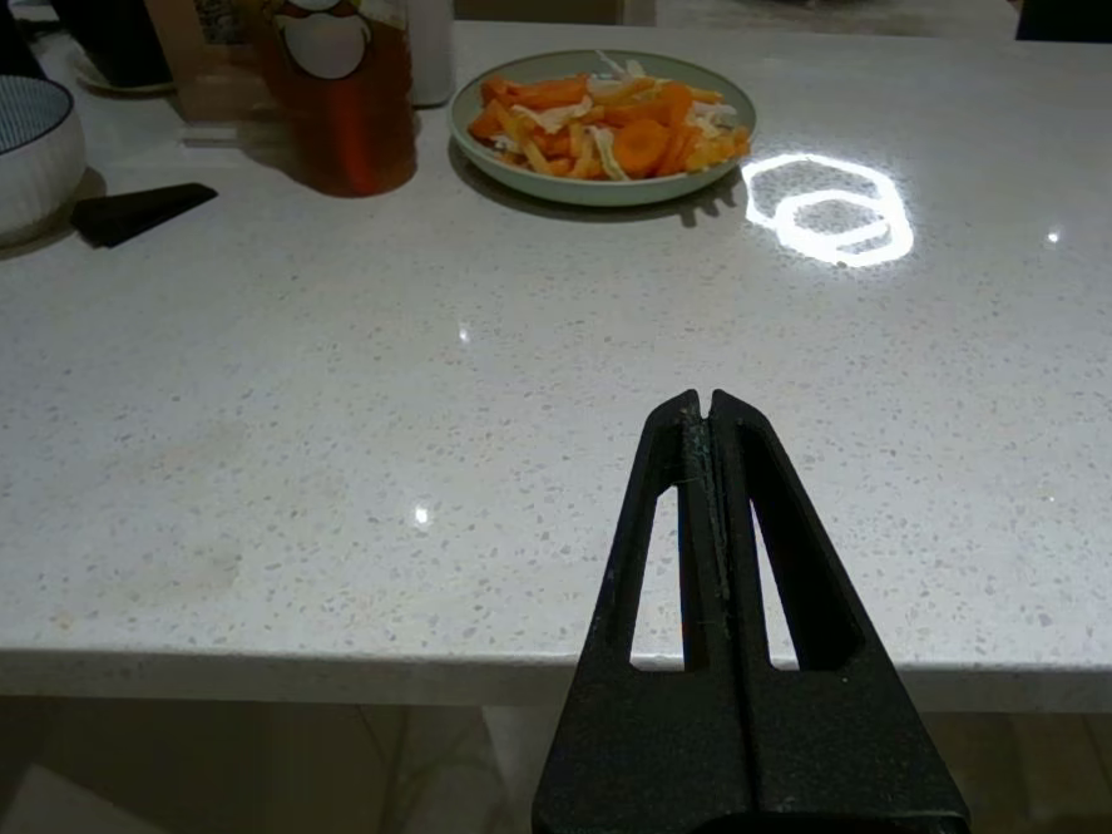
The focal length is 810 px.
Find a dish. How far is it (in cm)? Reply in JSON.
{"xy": [553, 67], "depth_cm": 57.4}
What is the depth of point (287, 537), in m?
0.318
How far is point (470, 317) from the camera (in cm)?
41.3
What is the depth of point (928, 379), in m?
0.392
